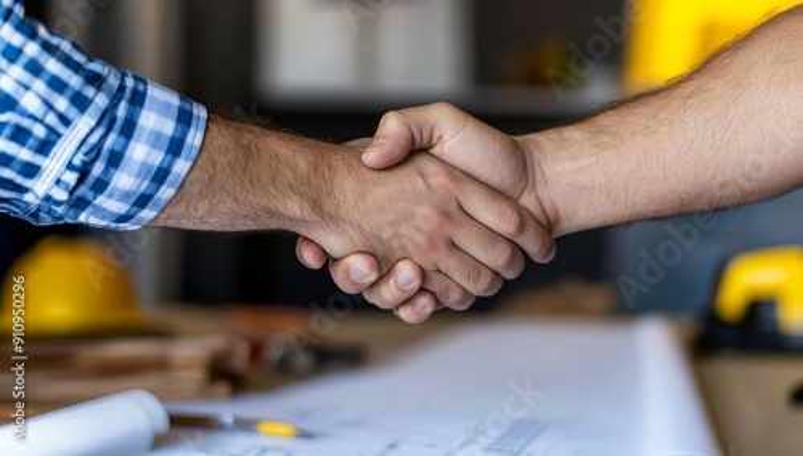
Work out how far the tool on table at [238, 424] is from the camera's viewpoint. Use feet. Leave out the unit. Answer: 5.4
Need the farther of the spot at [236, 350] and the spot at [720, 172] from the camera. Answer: spot at [236, 350]
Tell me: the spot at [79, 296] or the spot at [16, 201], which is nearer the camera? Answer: spot at [16, 201]
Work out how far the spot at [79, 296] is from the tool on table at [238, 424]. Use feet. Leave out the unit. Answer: 2.0
